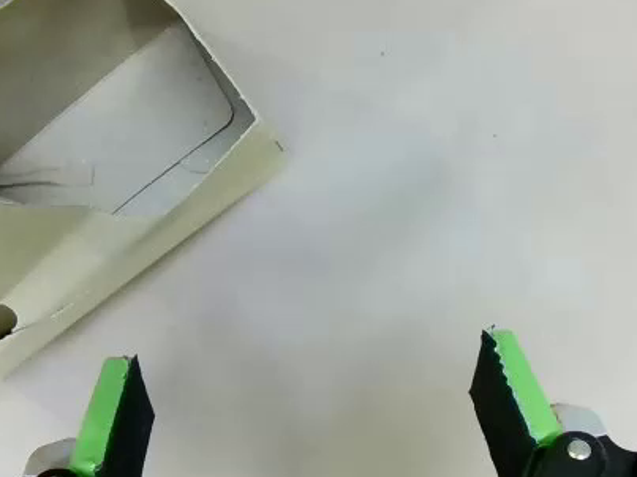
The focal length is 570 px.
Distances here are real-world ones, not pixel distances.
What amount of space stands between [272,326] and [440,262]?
0.075 meters

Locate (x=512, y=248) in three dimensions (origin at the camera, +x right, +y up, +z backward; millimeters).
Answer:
(82, -5, -234)

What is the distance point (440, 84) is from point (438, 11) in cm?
3.4

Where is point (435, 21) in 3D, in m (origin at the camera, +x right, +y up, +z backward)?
(0.053, 0.095, -0.238)

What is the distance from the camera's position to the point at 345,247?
239mm

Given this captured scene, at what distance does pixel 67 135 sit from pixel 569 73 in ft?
0.765

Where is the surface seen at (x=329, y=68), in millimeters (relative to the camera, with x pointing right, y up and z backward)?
(5, 73, -241)

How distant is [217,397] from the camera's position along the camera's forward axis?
242 mm

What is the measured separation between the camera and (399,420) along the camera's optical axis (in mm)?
236

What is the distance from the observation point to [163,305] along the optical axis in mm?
245

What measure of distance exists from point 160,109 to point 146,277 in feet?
0.248

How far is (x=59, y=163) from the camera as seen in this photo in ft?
0.819

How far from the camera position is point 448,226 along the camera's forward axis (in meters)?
0.236

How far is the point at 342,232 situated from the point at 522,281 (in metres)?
0.080

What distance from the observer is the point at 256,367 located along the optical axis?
241 mm

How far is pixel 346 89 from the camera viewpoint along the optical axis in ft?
0.789

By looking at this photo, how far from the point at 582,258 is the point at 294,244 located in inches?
4.92

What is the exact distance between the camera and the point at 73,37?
20.0 centimetres
